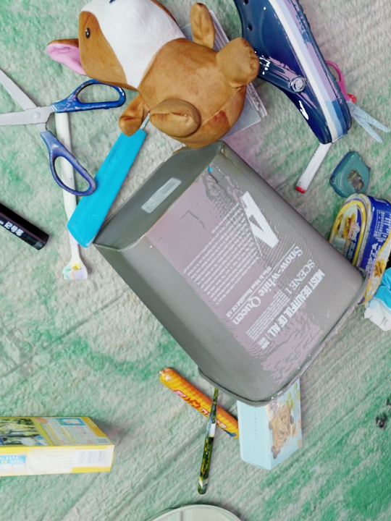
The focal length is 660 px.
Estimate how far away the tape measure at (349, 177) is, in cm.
89.0
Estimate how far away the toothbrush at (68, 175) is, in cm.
70.1
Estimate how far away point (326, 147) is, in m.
0.85
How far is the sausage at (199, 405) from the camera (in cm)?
83.1
